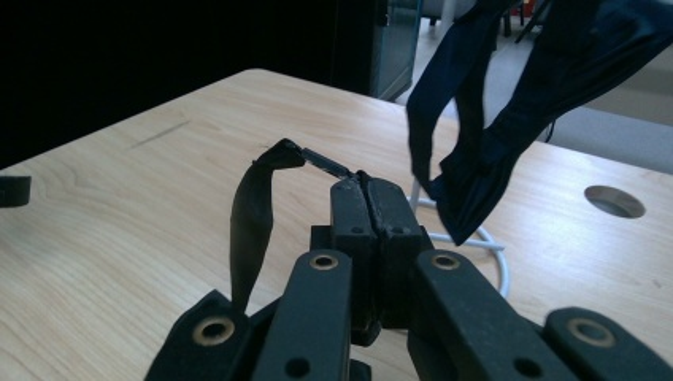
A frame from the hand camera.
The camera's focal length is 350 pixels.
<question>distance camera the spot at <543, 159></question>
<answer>Approximately 15.3 inches.</answer>
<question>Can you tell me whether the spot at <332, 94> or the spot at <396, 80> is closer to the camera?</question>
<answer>The spot at <332, 94>.</answer>
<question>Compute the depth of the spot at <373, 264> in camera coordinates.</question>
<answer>Approximately 3.3 inches.</answer>
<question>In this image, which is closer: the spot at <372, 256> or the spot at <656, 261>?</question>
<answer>The spot at <372, 256>.</answer>
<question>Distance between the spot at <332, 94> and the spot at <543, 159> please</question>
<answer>Approximately 11.7 inches.</answer>
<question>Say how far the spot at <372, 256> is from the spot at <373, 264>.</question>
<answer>Approximately 0.1 inches.</answer>
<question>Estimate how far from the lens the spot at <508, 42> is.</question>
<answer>Approximately 120.5 inches.</answer>
